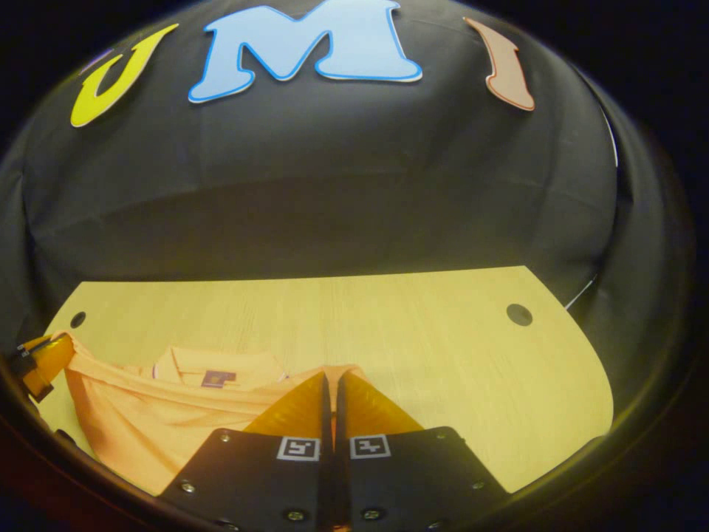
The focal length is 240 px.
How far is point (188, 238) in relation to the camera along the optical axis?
0.321 meters

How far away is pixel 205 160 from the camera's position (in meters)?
0.266

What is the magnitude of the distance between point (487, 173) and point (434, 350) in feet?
1.164

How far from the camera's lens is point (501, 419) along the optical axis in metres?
0.175

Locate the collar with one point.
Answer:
(212, 366)

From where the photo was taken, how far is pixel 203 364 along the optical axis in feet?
0.732

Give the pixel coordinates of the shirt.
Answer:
[153, 421]

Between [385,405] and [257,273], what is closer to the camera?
[385,405]

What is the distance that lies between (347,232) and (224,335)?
0.849 feet

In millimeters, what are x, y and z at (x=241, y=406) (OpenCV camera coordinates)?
(-107, 157, 174)

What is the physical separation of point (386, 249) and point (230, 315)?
0.931 ft

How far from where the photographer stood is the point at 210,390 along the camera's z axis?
7.15 inches

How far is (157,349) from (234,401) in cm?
16.0

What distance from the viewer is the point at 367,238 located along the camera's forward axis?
1.290 feet

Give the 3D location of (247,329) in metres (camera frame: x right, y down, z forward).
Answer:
(-0.145, 0.098, 0.288)

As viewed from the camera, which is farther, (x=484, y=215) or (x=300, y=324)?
(x=484, y=215)

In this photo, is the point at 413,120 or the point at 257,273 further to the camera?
the point at 257,273

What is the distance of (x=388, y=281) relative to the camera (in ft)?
1.308

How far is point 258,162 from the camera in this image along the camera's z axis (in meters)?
0.289
